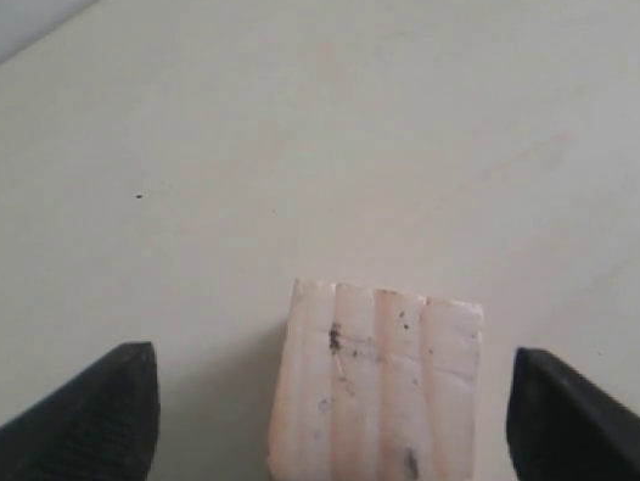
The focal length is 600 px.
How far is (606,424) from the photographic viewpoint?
0.087m

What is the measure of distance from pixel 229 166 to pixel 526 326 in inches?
4.59

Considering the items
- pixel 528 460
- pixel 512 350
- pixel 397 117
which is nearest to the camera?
pixel 528 460

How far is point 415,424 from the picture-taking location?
14.5 cm

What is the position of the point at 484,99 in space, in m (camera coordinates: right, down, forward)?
(0.060, -0.051, 0.217)

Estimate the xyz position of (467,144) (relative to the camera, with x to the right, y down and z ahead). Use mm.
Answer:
(53, -34, 213)

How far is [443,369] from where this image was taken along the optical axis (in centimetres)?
14.8

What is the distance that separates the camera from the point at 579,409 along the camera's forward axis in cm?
9.2

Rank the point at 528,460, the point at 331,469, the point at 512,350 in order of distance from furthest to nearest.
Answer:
the point at 512,350 → the point at 331,469 → the point at 528,460

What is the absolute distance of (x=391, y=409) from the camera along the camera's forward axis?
146mm

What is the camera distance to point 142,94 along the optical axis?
227mm

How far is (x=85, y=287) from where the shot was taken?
210 mm

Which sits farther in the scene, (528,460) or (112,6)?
(112,6)

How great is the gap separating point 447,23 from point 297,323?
0.450 ft

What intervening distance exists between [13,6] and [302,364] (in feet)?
0.548

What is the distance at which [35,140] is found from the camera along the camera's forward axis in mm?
225

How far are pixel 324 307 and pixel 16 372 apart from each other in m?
0.117

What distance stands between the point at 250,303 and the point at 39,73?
0.400 ft

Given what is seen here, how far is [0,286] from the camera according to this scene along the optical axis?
8.34 inches

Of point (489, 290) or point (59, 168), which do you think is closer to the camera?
point (489, 290)

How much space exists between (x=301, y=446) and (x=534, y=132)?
137mm

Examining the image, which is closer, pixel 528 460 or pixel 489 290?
pixel 528 460

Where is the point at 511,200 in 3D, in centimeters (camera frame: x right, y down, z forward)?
(6.7, -1.4, 20.7)
